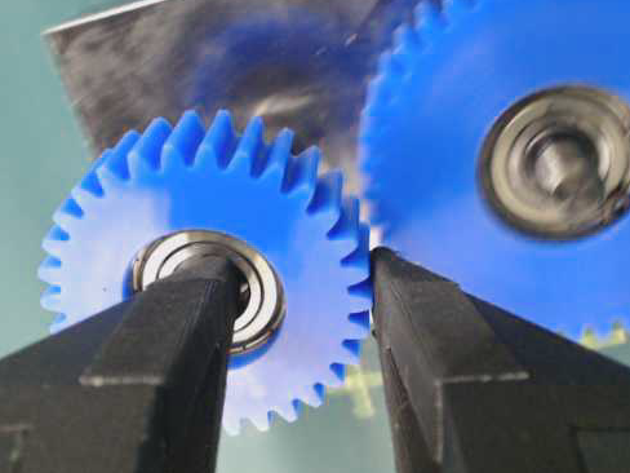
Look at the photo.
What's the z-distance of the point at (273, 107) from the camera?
It's roughly 0.206 m from the lens.
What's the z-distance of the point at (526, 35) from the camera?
It's roughly 0.157 m from the lens.
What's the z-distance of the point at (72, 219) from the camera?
It's roughly 0.147 m from the lens.
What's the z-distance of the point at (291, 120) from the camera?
It's roughly 0.206 m from the lens.
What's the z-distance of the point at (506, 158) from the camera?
It's roughly 0.170 m from the lens.
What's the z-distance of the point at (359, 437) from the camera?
It's roughly 0.280 m from the lens.
